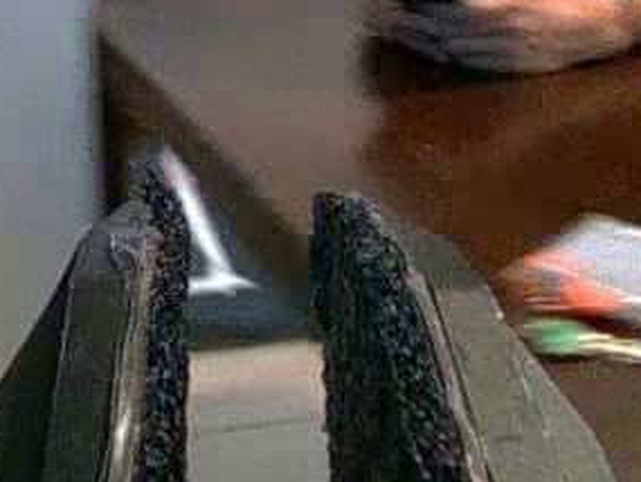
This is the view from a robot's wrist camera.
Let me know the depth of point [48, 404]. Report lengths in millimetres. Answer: 75 millimetres, roughly.
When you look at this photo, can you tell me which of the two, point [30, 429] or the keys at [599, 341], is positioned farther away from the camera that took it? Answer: The keys at [599, 341] sits farther back.
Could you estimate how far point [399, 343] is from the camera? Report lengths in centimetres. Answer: Depth: 8.3 centimetres.
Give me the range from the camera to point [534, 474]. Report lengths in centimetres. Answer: I'd say 7.5 centimetres.
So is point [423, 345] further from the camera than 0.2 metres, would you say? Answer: nope
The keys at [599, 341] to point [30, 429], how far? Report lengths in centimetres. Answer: Estimated: 31.4 centimetres.
